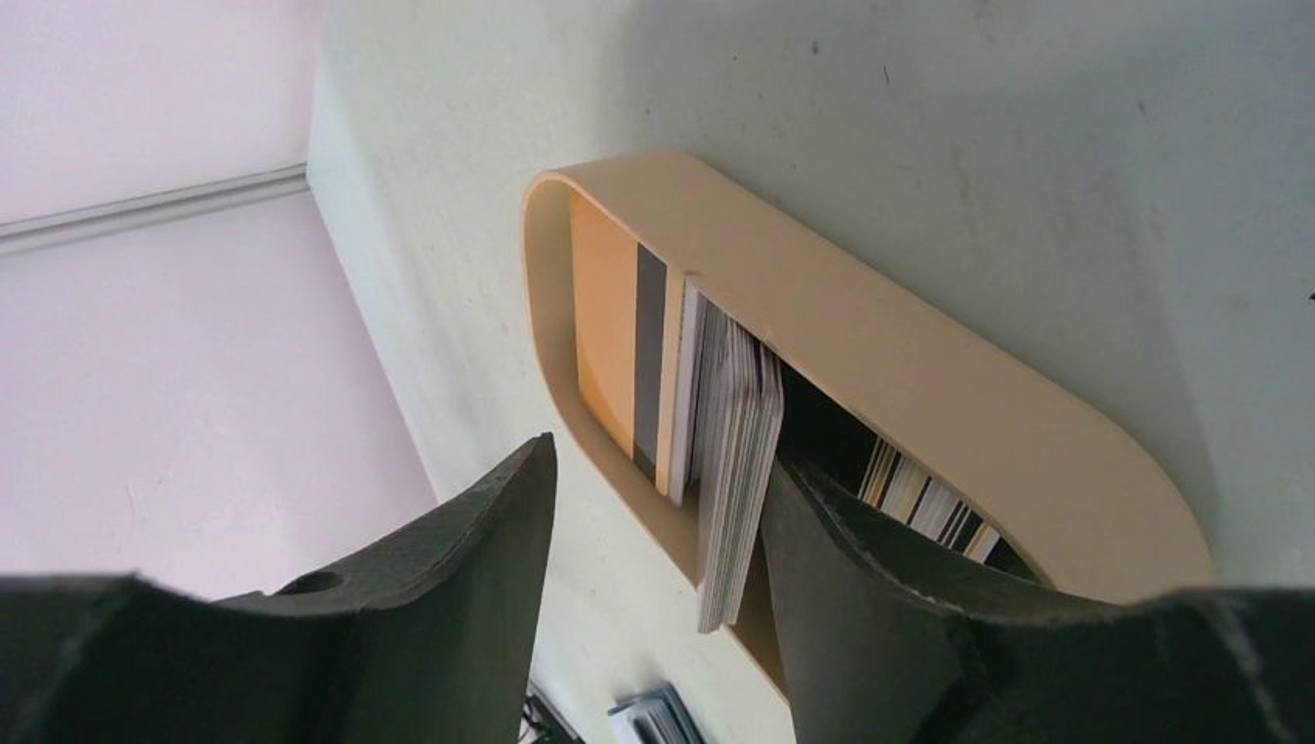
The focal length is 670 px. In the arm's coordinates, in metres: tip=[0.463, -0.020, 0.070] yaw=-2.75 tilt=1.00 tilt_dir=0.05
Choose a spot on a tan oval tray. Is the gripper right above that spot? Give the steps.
Tan oval tray: pixel (1038, 461)
Going straight down, the gripper lands at: (718, 419)
Offset right in the picture ~ 0.063 m
Offset up in the picture ~ 0.028 m, after correcting for the viewing angle (in raw pixels, the point is below the landing spot)
Picture right, in the arm's axes = (cos(yaw), sin(yaw)) = (cos(-2.75), sin(-2.75)) = (-0.924, -0.382)
Picture up, in the arm's axes = (-sin(yaw), cos(yaw)) = (0.382, -0.924)
Move = offset right * picture right + offset up * picture up = 0.063 * (-0.924, -0.382) + 0.028 * (0.382, -0.924) = (-0.048, -0.050) m
Target = tip + move = (0.463, -0.020) + (-0.048, -0.050) = (0.415, -0.070) m
Distance to move = sqrt((-0.048)**2 + (-0.050)**2) = 0.069 m
Lined up (within 0.02 m)? 0.069 >= 0.02, so no
